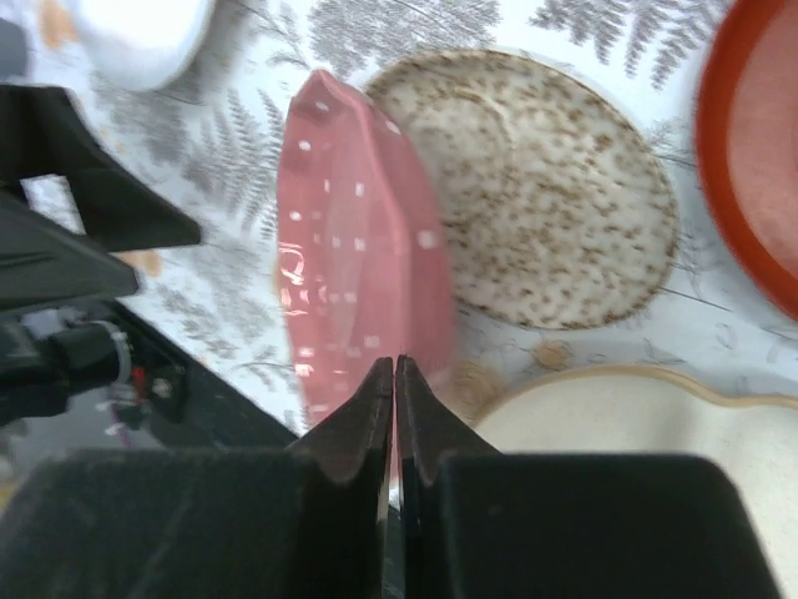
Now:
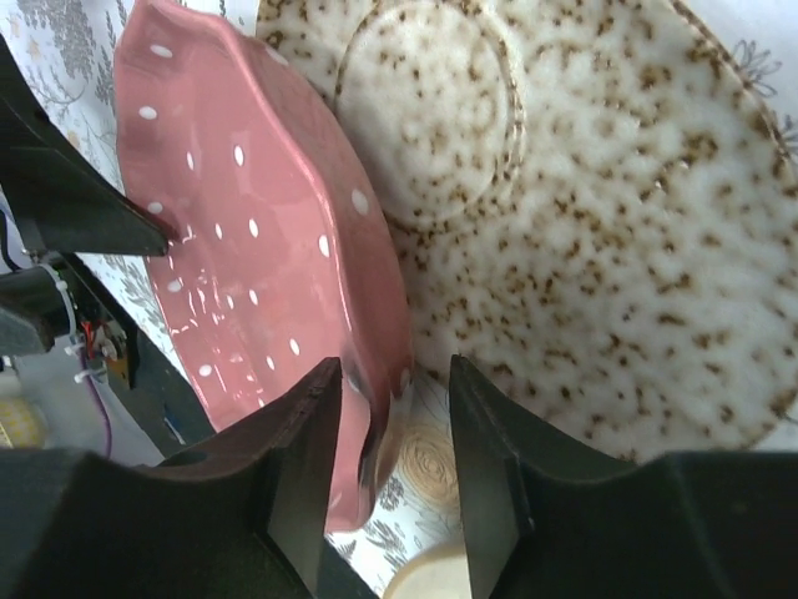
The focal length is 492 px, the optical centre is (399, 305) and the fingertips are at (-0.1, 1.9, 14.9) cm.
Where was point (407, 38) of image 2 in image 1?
[440, 119]
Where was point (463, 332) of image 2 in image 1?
[496, 278]
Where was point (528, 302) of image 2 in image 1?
[533, 245]
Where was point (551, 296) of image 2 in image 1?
[546, 237]
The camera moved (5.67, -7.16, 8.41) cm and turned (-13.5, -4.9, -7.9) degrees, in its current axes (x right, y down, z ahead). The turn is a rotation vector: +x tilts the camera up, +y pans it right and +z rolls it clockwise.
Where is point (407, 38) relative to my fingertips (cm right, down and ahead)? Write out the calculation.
Match in image 1: (440, 119)
Lens distortion: small
With the camera's turn undone = (440, 119) rotated by (13.5, 4.9, 7.9) degrees = (529, -21)
Parallax in x = 529 − 407 = 122 px
Pixels from centre = 529 − 399 = 130 px
Depth = (focal length × move right − pixels from centre × move ahead) ÷ parallax = (492 × 5.67 − 130 × 8.41) ÷ 122 = (2789.64 − 1093.3) ÷ 122 = 1696.34 ÷ 122 = 13.9 cm
Right of the camera = (x − centre x) × depth ÷ focal length = (407 − 399) × 13.9 ÷ 492 = 0.2 cm
Down from the camera = (y − centre y) × depth ÷ focal length = (38 − 305) × 13.9 ÷ 492 = -7.5 cm
From the fingertips = (right, down, depth) − fingertips = (0.2, -7.5, 13.9) − (-0.1, 1.9, 14.9) = (0.3, -9.4, -1.0) cm
Between the fingers? no
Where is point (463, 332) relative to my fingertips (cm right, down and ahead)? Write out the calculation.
Match in image 1: (496, 278)
Lens distortion: small
With the camera's turn undone = (496, 278) rotated by (13.5, 4.9, 7.9) degrees = (557, 174)
Parallax in y = 174 − 332 = -158 px
Pixels from centre = 174 − 305 = -131 px
Depth = (focal length × move down − pixels from centre × move ahead) ÷ parallax = (492 × (-7.16) − (-131) × 8.41) ÷ (-158) = (-3522.72 − (-1101.71)) ÷ (-158) = -2421.01 ÷ (-158) = 15.3 cm
Right of the camera = (x − centre x) × depth ÷ focal length = (463 − 399) × 15.3 ÷ 492 = 2.0 cm
Down from the camera = (y − centre y) × depth ÷ focal length = (332 − 305) × 15.3 ÷ 492 = 0.8 cm
From the fingertips = (right, down, depth) − fingertips = (2.0, 0.8, 15.3) − (-0.1, 1.9, 14.9) = (2.1, -1.1, 0.4) cm
Between the fingers? maybe
